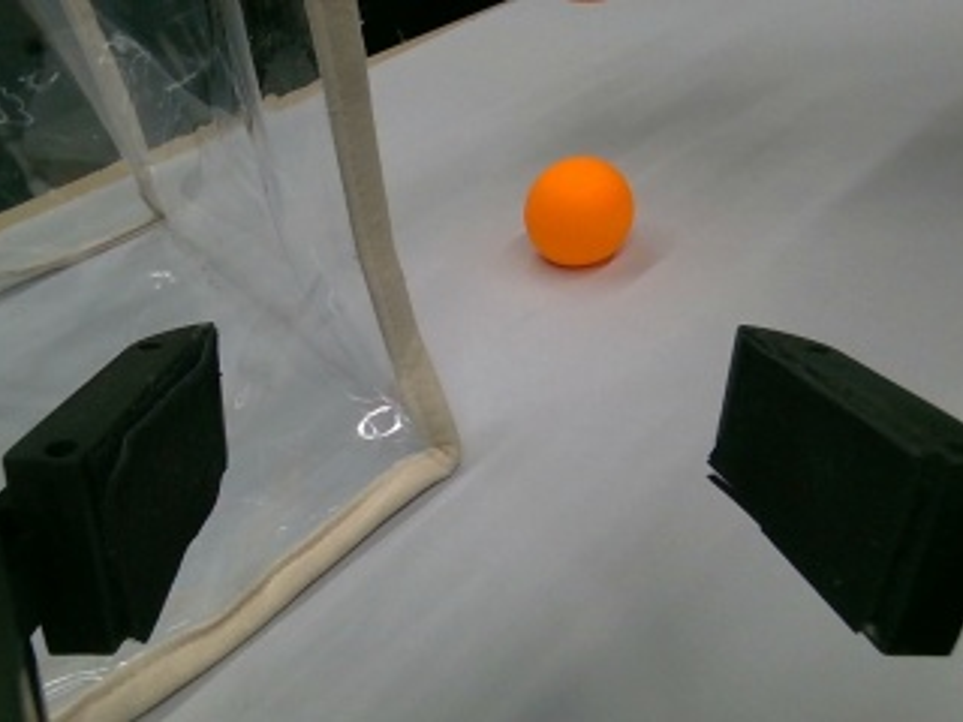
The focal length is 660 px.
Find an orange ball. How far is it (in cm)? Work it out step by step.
Pixel: (579, 203)
Edge pixels: (579, 157), (579, 266)
Size in the image = 266 - 157 = 109 px
True size ≈ 3.9 cm
Depth = focal length * true size / size in the image = 660 * 3.9 / 109 = 23.6 cm
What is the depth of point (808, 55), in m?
0.385
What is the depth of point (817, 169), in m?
0.284
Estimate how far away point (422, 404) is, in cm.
18.3
